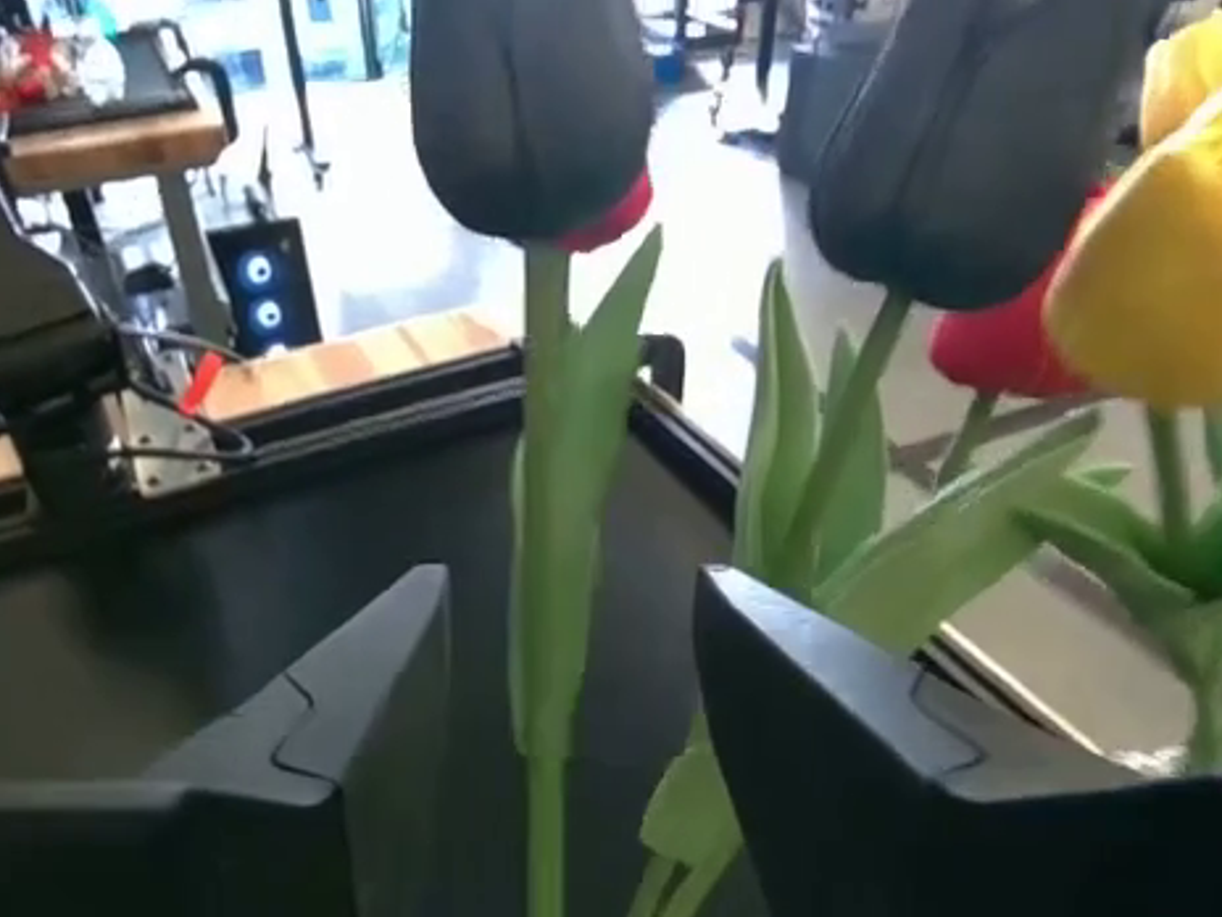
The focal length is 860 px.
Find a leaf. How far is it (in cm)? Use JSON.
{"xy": [933, 562], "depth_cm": 15.6}
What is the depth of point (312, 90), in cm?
431.9
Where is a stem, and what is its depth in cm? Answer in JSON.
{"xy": [981, 409], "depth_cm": 16.1}
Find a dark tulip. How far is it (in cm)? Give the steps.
Position in the image: (965, 156)
Opposite edges: (864, 82), (1100, 172)
Apparent size = √((1100 - 864)² + (172 - 82)²) = 253 px
True size ≈ 3.1 cm
Depth = focal length · true size / apparent size = 860 · 3.1 / 253 = 10.5 cm
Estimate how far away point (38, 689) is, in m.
0.439
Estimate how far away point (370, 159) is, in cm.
403.0
